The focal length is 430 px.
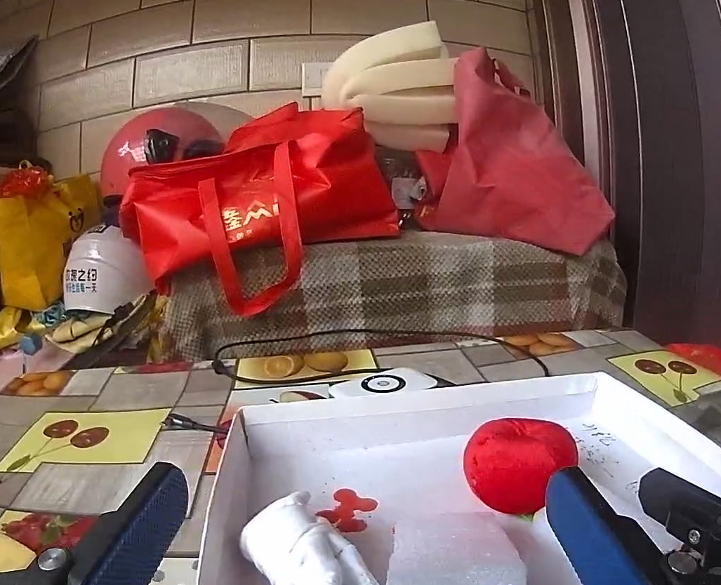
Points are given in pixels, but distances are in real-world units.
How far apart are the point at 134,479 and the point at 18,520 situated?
9.9cm

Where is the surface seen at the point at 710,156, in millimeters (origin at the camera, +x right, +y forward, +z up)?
(639, 581, 283)

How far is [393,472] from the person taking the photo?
265 mm

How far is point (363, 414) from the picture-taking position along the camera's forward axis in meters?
0.293

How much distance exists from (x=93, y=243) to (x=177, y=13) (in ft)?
1.907

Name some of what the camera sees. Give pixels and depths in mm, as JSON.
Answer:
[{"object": "red plush apple", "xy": [518, 461], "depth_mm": 203}, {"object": "white shallow box", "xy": [422, 398], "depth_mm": 300}, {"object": "white foam block", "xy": [452, 567], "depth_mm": 132}, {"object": "white rolled cloth", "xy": [307, 555], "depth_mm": 149}]

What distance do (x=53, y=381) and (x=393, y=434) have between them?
1.377 feet

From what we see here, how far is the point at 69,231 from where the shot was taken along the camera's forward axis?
671mm

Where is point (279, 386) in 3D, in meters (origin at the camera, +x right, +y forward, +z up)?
(-0.082, 0.424, -0.094)

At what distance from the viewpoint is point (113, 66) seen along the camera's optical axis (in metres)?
0.791

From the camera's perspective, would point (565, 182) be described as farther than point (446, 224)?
No

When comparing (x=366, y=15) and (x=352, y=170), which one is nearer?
(x=352, y=170)

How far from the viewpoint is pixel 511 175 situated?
1.935ft

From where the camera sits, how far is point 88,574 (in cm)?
5.6

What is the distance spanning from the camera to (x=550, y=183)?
0.580 m

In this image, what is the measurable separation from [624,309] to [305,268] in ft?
1.796

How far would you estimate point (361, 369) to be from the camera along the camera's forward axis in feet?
1.465
